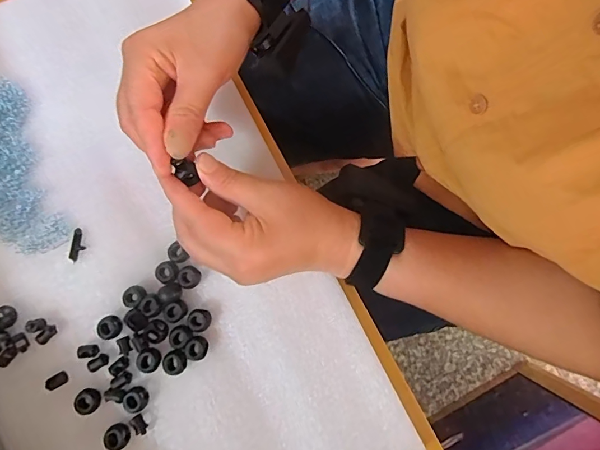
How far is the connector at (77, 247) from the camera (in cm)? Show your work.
Endpoints: (81, 229), (74, 262)
Physical size ≈ 2.9 cm
Size in pixels = √((81 − 74)² + (262 − 229)²) = 34 px
Focal length ≈ 420 px
Depth = focal length × physical size ÷ size in pixels = 420 × 2.9 ÷ 34 = 35.8 cm
